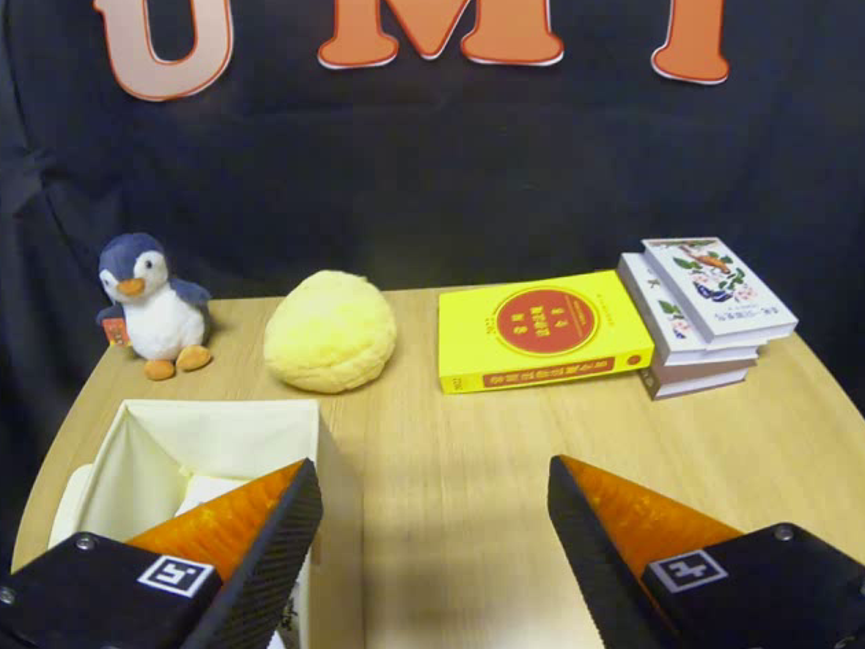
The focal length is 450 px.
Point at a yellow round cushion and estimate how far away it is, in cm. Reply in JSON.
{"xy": [330, 331], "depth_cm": 48.7}
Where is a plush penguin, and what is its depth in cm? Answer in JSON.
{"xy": [154, 309], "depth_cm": 53.4}
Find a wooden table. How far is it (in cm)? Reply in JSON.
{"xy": [474, 487], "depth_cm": 41.2}
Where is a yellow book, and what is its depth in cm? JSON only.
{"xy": [538, 331], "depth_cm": 53.7}
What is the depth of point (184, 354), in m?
0.566
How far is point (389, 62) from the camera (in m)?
0.572
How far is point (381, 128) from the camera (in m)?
0.640
